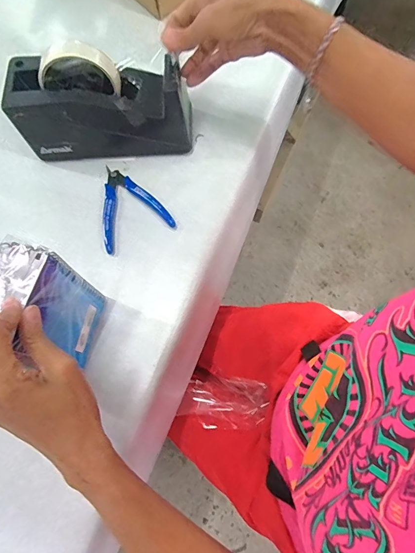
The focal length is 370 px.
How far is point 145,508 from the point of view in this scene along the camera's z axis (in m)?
0.272

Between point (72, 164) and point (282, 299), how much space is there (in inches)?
34.62

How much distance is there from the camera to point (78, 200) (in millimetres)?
474

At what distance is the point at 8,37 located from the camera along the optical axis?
584 mm

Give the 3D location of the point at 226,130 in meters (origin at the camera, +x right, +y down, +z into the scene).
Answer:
(0.025, -0.191, 0.494)

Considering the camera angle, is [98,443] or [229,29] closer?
[98,443]

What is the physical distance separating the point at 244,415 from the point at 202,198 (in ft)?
1.017

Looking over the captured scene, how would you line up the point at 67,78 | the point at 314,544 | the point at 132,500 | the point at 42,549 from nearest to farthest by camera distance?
the point at 314,544
the point at 132,500
the point at 42,549
the point at 67,78

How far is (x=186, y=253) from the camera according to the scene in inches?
17.11

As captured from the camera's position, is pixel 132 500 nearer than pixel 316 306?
Yes

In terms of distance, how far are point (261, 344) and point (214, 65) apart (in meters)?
0.364

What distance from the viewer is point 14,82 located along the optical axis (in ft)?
1.420

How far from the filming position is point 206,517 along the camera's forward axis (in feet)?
3.270

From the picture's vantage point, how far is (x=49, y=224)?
46.4cm

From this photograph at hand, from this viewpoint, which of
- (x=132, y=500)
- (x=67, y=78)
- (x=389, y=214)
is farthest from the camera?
(x=389, y=214)

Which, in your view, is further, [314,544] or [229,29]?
[229,29]

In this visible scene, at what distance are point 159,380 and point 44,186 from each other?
29.2 cm

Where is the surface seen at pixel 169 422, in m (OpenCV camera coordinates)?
(-0.053, 0.203, 0.494)

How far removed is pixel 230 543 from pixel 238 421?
0.705 meters

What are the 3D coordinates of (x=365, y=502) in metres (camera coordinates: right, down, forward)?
(0.093, 0.134, 0.205)

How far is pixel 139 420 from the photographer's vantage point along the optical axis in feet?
1.223

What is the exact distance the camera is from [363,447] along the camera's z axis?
0.233 m

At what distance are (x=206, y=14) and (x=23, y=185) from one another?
0.984 ft
